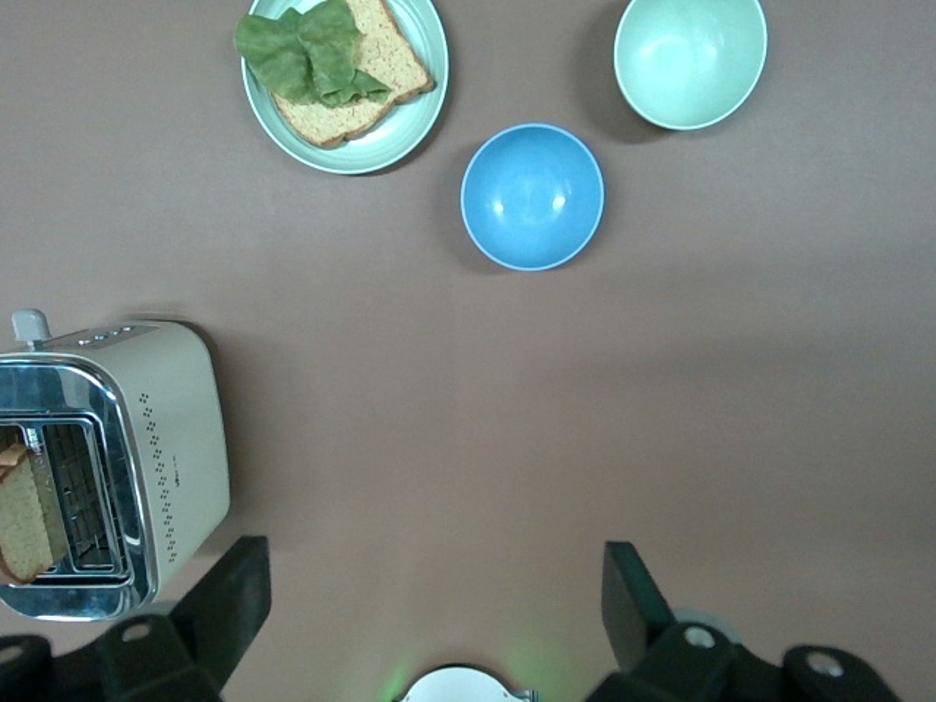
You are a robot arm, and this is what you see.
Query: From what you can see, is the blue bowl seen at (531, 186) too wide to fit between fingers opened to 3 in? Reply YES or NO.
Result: YES.
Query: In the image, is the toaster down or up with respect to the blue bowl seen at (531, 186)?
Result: Down.
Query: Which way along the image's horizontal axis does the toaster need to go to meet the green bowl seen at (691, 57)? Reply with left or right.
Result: Right.
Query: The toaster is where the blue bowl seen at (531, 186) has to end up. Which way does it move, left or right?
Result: Left.
